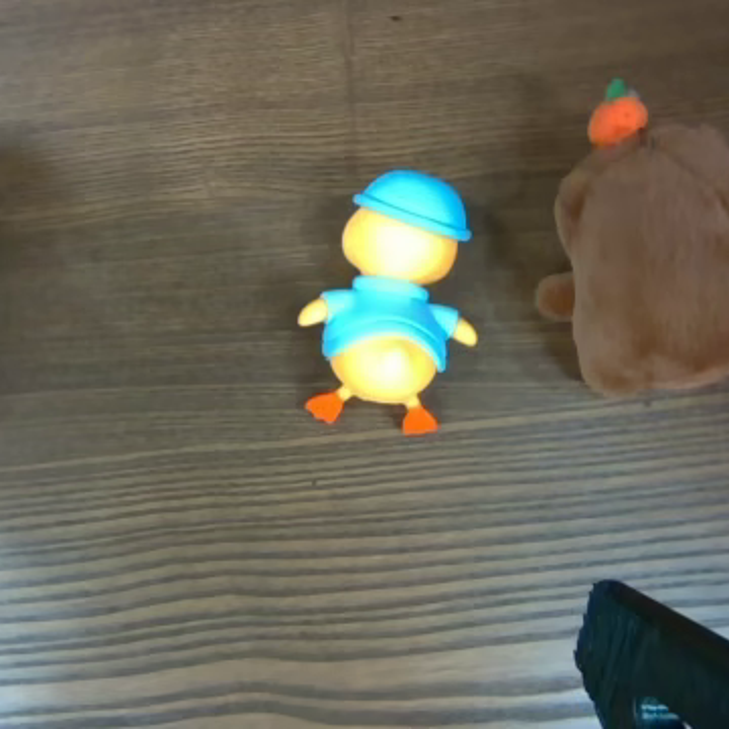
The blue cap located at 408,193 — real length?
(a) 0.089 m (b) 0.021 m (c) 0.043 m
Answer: c
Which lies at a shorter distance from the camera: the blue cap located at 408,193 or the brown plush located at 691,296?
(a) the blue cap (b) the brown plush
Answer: b
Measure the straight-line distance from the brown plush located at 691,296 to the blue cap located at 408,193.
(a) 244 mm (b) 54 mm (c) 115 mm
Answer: c
